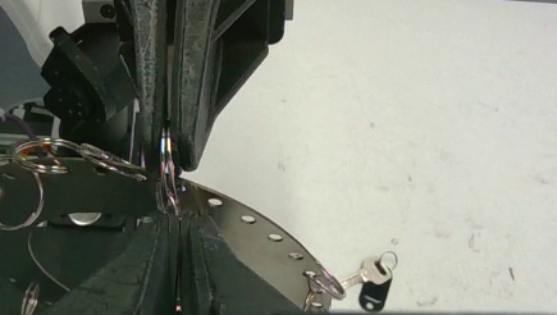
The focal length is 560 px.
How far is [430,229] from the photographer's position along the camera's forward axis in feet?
1.841

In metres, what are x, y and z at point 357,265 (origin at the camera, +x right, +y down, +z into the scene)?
(0.069, 0.098, 0.521)

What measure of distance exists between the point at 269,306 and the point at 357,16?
67.4 centimetres

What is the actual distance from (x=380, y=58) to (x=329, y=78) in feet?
0.258

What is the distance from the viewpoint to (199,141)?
147mm

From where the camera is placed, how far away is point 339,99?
2.080 ft

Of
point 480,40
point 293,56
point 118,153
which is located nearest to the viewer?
point 118,153

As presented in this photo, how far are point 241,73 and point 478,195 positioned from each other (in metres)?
0.465

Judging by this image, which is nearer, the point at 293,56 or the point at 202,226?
the point at 202,226

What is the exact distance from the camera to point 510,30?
30.19 inches

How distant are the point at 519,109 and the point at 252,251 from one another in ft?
1.934

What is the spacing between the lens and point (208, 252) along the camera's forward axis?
111 millimetres

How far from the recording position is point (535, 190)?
61.9 cm

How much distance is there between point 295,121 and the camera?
602mm

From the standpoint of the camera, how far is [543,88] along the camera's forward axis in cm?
71.4

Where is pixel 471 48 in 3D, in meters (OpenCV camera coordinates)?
(0.234, -0.135, 0.729)

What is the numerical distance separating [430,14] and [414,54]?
84 millimetres

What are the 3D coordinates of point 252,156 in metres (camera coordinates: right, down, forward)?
(-0.027, -0.001, 0.564)

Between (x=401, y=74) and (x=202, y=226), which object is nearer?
(x=202, y=226)

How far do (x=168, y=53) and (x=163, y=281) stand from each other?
69mm

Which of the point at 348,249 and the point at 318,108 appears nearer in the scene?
the point at 348,249

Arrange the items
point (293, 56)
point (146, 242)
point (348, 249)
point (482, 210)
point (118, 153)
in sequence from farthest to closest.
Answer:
point (293, 56)
point (482, 210)
point (348, 249)
point (118, 153)
point (146, 242)

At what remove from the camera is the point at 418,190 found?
585 mm
